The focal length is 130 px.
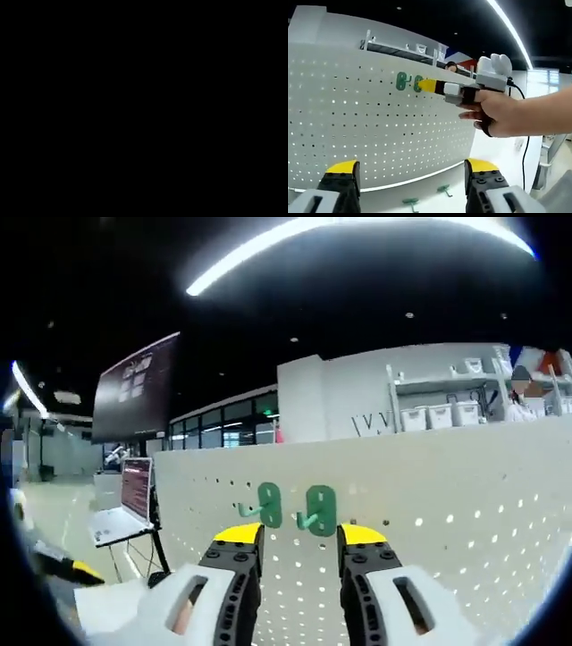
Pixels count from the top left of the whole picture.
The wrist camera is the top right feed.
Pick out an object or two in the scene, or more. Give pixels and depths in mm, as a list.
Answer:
- white perforated metal pegboard (333, 128): 228 mm

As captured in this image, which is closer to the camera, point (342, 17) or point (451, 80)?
point (451, 80)

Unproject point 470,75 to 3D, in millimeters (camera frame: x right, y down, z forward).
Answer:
(1106, -835, 3453)

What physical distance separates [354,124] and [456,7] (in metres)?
2.846

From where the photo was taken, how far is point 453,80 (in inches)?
17.12

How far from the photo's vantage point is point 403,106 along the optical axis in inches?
12.97

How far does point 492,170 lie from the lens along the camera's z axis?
9.3cm

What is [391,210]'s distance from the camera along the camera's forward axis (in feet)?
0.826

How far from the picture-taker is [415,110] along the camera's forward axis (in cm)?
35.6

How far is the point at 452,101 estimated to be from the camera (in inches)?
10.91

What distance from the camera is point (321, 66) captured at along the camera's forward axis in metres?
0.191

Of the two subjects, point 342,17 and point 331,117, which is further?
point 342,17

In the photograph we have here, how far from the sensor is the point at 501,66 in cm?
22.0

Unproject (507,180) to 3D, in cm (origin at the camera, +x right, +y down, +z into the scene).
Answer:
(33.0, 29.8, 41.8)

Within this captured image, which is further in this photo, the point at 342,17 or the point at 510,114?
the point at 342,17

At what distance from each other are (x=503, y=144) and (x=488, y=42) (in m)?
3.520

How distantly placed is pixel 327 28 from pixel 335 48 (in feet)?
9.096

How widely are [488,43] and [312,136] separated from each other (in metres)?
4.280
